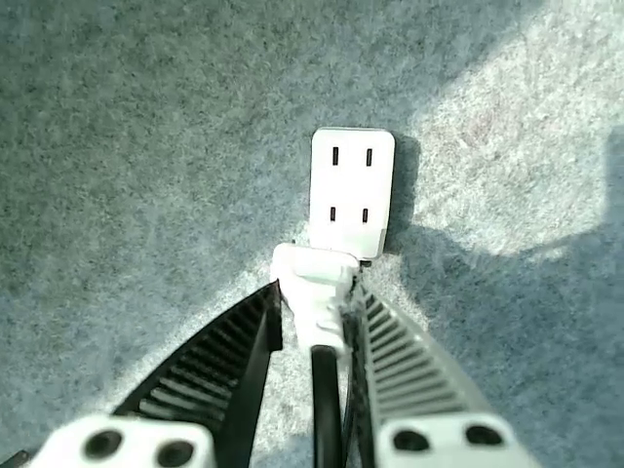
**Question:** Is the spot at pixel (x=404, y=374) at less than 22 cm from the camera?
**Answer:** yes

**Question:** Where along the depth axis is the grey table at (x=127, y=146), counting from the camera?
**Answer:** Measured from the camera, the grey table at (x=127, y=146) is 18.7 cm away.

**Question:** Checking: how far is the outlet block at (x=353, y=184) from my camera right now?
**Answer:** In this image, the depth of the outlet block at (x=353, y=184) is roughly 16.1 cm.

**Question:** depth from camera for the spot at pixel (x=598, y=54)
**Answer:** The photo places the spot at pixel (x=598, y=54) at a depth of 16.2 cm.

**Question:** How far apart, point to point, are the grey table at (x=127, y=146) and the outlet block at (x=353, y=184)?
**Answer:** The segment joining the grey table at (x=127, y=146) and the outlet block at (x=353, y=184) has a length of 9.8 cm.

**Question:** What depth does the camera see the spot at pixel (x=440, y=99) at?
**Answer:** Judging by eye, the spot at pixel (x=440, y=99) is 17.0 cm from the camera.

**Question:** Compute the depth of the spot at pixel (x=269, y=27) in camera coordinates.
**Answer:** The z-distance from the camera to the spot at pixel (x=269, y=27) is 17.0 cm.

